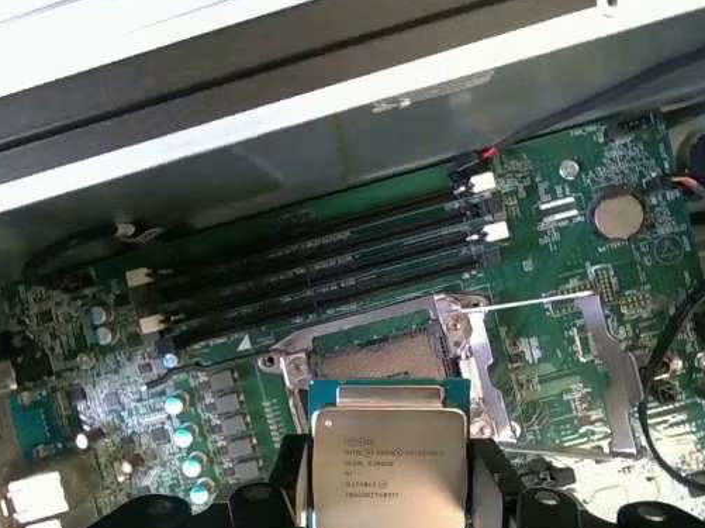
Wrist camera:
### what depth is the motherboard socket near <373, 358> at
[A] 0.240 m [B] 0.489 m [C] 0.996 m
A

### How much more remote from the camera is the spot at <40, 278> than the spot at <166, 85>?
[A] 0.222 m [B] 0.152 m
B

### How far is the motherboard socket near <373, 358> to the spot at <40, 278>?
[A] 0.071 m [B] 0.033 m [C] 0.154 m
C

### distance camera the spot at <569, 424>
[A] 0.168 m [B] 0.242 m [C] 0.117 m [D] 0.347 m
B

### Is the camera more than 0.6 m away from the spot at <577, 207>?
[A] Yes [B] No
B

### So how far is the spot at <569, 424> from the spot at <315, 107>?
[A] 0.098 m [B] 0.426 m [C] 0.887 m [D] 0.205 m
D

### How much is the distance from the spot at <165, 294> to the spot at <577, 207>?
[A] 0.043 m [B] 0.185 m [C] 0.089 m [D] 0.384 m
B

